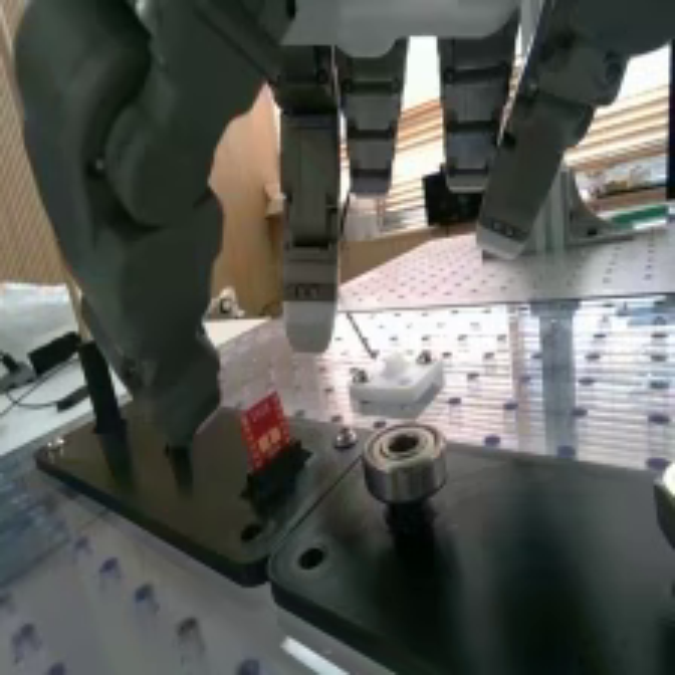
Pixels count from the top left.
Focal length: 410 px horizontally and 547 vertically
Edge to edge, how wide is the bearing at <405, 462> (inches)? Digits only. 0.9
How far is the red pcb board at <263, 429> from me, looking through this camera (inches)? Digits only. 6.1
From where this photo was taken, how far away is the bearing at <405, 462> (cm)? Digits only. 11.1
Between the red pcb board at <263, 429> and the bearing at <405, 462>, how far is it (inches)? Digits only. 2.5
